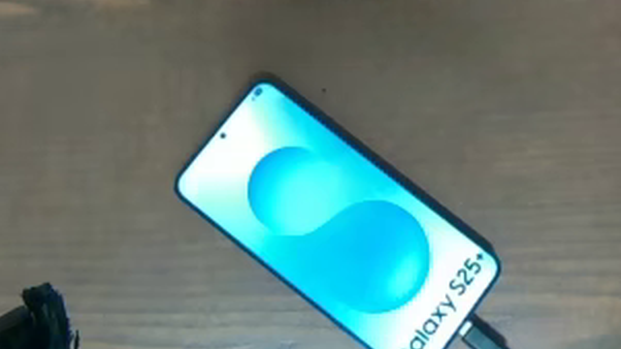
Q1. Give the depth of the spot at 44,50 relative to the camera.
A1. 360 millimetres

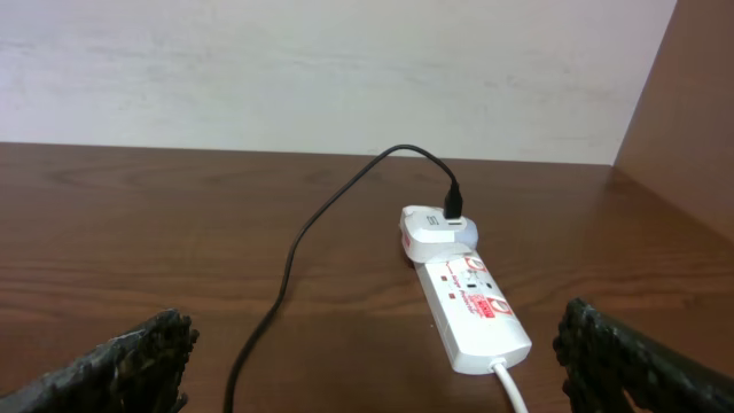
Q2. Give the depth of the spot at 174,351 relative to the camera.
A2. 88 millimetres

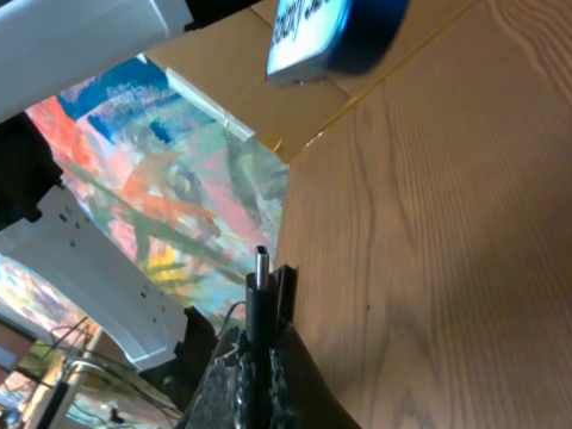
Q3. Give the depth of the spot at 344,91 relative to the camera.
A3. 785 millimetres

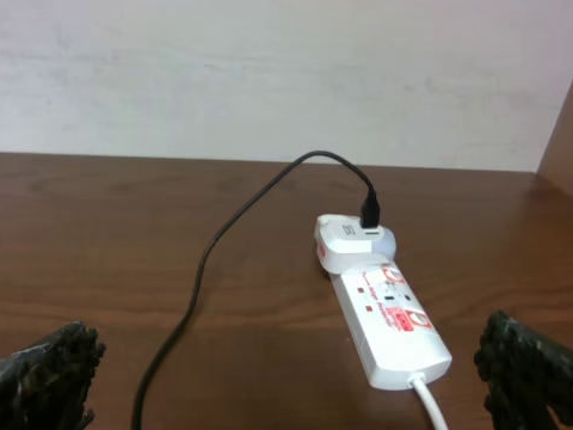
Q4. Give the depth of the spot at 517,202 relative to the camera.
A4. 592 millimetres

